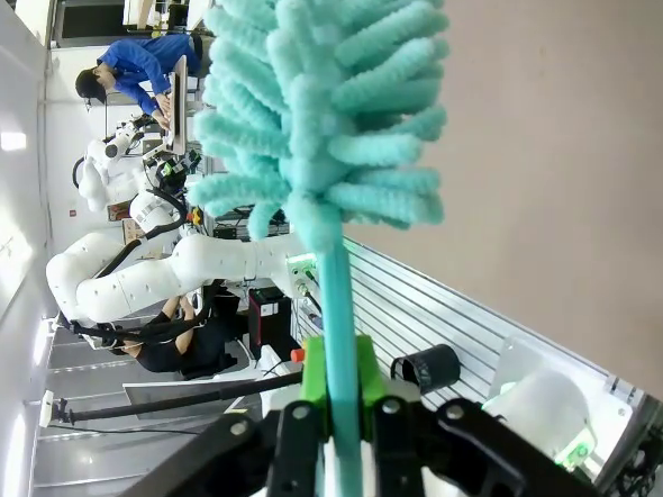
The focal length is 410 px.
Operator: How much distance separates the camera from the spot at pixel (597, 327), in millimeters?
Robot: 319 mm
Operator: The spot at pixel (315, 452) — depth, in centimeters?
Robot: 9.7 cm
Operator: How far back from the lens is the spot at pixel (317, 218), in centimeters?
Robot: 11.1 cm
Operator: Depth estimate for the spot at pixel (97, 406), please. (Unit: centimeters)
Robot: 339.9 cm
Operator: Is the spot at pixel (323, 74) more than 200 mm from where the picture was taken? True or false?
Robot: False
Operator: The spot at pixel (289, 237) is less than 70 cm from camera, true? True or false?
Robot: False
